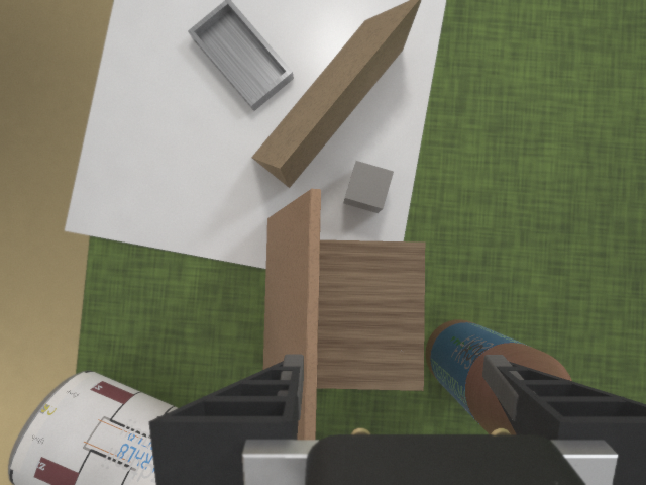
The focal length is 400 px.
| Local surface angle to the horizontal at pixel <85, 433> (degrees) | 34 deg |
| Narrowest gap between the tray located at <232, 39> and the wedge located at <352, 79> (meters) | 0.014 meters |
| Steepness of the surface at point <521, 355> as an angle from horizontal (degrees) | 66 deg |
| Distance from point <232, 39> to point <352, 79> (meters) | 0.124 meters |
